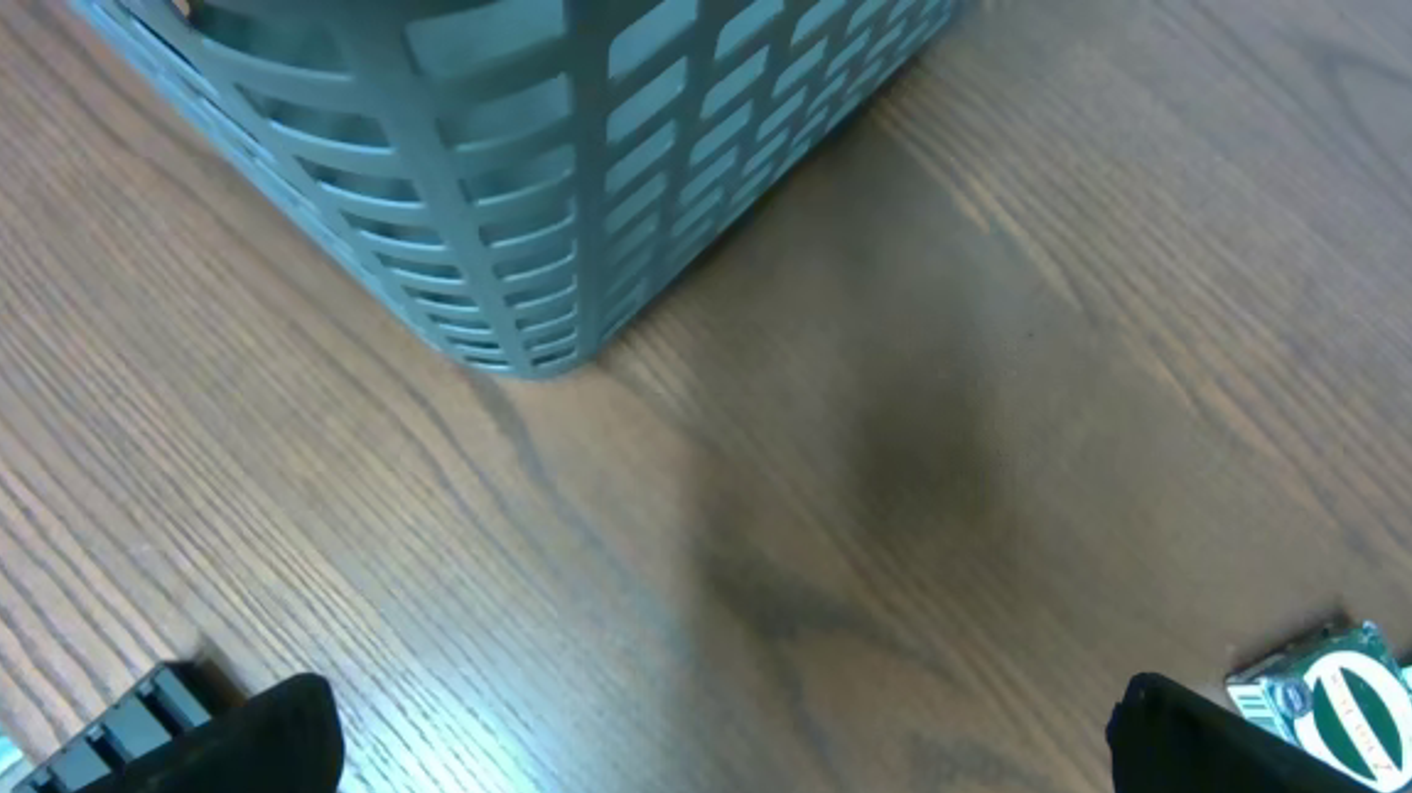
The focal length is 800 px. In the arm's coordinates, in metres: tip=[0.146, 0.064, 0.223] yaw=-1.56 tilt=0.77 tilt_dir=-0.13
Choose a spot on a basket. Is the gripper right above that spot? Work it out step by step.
Basket: at (509, 148)
Where the gripper would land: (637, 704)
Error right in the picture ~ -0.039 m
Error up in the picture ~ 0.112 m
Picture right, in the arm's axes = (cos(yaw), sin(yaw)) = (cos(-1.56), sin(-1.56)) = (0.011, -1.000)
Picture up, in the arm's axes = (-sin(yaw), cos(yaw)) = (1.000, 0.011)
Move = error right * picture right + error up * picture up = -0.039 * (0.011, -1.000) + 0.112 * (1.000, 0.011) = (0.112, 0.040) m
Goal = tip + move = (0.146, 0.064) + (0.112, 0.040) = (0.258, 0.104) m
Distance to move = sqrt(0.112**2 + 0.040**2) = 0.119 m
Lined up (within 0.02 m)? 0.119 >= 0.02, so no
